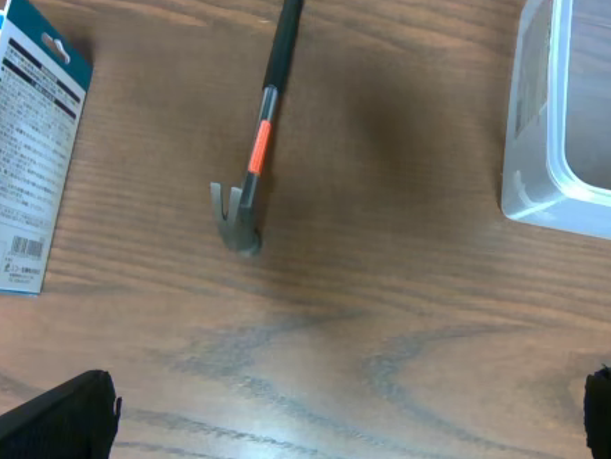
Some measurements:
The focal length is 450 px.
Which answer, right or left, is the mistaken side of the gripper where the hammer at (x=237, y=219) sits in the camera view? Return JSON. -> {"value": "right"}
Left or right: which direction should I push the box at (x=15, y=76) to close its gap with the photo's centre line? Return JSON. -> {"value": "right"}
